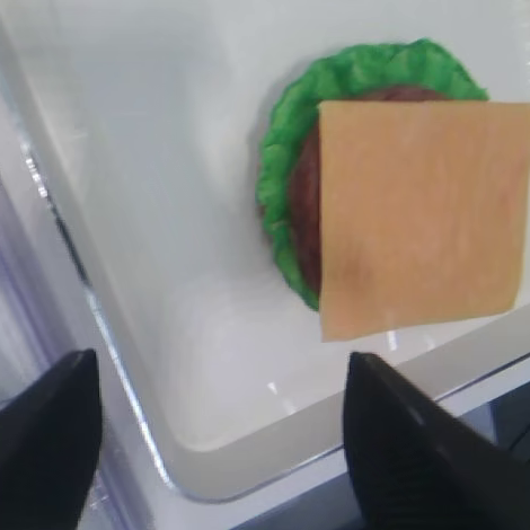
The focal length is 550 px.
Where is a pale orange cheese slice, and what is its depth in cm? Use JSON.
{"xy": [425, 180], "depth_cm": 20.1}
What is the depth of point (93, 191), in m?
0.214
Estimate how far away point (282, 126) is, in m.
0.209
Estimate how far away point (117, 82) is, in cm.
21.1
